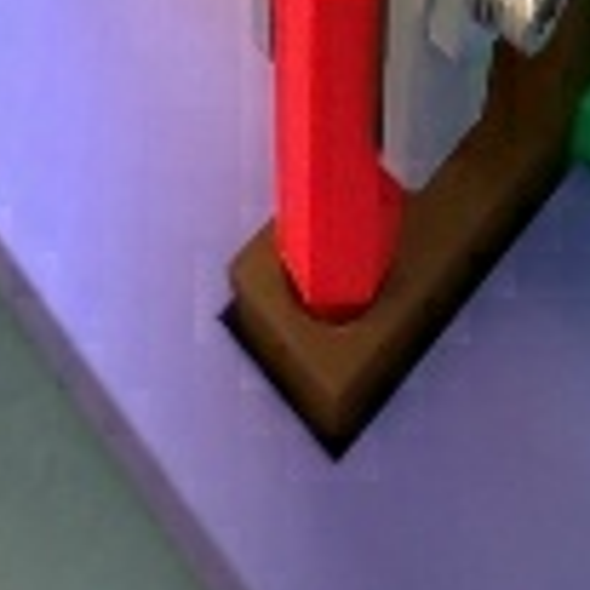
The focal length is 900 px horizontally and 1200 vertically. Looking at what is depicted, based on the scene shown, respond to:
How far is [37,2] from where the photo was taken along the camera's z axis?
0.216m

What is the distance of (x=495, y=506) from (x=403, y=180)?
4.9 cm

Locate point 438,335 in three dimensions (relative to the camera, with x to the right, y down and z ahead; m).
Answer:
(0.029, 0.006, 0.180)

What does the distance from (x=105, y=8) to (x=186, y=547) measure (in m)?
0.097

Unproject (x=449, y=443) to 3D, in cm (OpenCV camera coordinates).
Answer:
(2.9, 2.1, 16.7)

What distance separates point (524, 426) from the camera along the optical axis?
0.167 meters

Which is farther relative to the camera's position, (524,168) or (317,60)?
(524,168)

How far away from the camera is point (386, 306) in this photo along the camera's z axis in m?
0.167

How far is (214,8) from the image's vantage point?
8.36 inches

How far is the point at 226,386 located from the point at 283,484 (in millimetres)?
19

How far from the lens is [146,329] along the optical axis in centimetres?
17.9

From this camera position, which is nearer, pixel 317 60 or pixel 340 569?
pixel 317 60

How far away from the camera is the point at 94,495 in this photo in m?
0.224

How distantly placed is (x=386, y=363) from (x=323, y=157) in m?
0.035

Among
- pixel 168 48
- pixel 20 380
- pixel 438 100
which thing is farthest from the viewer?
pixel 20 380

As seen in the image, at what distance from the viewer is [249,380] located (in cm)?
17.4

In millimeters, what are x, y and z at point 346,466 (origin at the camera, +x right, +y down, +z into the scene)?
(10, 24, 166)

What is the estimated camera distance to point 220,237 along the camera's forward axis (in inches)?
7.35

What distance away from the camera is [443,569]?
157mm

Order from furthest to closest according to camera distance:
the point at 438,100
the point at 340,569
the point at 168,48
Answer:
1. the point at 168,48
2. the point at 340,569
3. the point at 438,100

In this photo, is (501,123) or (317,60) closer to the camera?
(317,60)

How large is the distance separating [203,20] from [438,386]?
89 millimetres

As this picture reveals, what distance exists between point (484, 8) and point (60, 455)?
152mm
